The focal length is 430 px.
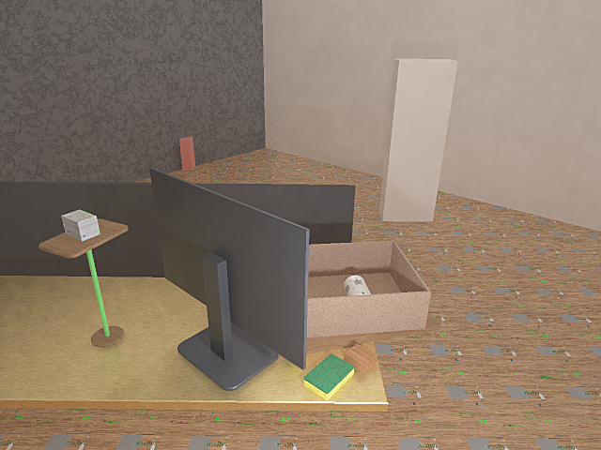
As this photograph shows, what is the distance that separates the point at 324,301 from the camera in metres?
1.083

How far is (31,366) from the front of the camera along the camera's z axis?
3.351 feet

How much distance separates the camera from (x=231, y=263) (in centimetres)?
92.4

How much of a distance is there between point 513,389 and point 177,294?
1421 mm

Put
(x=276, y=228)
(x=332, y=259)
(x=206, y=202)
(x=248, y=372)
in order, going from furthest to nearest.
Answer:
(x=332, y=259)
(x=248, y=372)
(x=206, y=202)
(x=276, y=228)

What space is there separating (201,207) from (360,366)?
525 mm

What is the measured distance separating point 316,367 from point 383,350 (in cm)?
106.3

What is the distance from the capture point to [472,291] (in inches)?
95.57

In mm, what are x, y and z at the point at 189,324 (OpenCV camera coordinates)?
(-306, 275, 1170)

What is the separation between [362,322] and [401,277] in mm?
255

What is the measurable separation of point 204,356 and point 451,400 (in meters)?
1.138

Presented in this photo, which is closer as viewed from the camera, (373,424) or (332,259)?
(332,259)

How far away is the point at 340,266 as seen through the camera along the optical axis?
54.80 inches

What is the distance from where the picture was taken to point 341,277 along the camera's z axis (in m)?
1.396

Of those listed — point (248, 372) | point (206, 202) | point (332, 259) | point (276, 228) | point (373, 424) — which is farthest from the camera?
point (373, 424)

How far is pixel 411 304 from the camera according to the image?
112.2 centimetres

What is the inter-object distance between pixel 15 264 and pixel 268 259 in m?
1.421

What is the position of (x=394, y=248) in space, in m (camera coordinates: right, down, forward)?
(0.302, 0.077, 1.361)

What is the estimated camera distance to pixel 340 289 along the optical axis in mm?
1331

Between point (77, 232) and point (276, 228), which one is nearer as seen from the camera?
point (276, 228)

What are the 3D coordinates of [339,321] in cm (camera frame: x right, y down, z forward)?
(10.2, 25.2, 111.5)

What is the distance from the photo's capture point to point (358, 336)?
113.3 centimetres
